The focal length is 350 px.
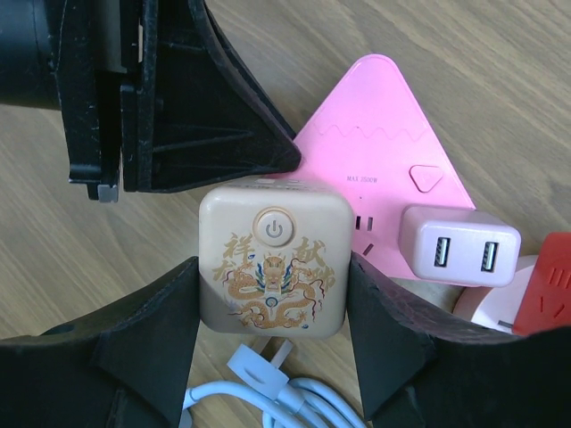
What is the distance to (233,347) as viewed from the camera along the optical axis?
0.24 meters

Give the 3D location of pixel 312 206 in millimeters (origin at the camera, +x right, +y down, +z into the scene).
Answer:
(9, -4, 127)

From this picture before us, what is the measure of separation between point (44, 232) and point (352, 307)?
0.25m

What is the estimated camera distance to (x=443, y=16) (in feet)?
0.73

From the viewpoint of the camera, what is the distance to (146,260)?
0.25m

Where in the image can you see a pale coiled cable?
(268, 388)

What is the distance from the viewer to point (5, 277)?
267mm

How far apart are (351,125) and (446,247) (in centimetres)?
7.9

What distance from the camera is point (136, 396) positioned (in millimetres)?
82

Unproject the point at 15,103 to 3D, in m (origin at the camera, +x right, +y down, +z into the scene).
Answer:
(-0.093, -0.039, 0.119)

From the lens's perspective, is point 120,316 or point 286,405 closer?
point 120,316

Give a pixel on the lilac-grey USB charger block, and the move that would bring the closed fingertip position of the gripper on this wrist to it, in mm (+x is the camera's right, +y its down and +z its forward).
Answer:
(459, 245), offset (77, -7, -4)

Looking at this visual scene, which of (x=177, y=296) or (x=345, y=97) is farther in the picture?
(x=345, y=97)

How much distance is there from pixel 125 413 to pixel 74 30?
3.92 inches

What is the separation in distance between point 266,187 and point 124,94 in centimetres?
5.8

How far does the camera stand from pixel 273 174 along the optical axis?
0.632 feet

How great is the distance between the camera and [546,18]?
8.35 inches

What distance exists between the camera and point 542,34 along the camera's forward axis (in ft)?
0.70

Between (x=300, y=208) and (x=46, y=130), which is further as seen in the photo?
(x=46, y=130)
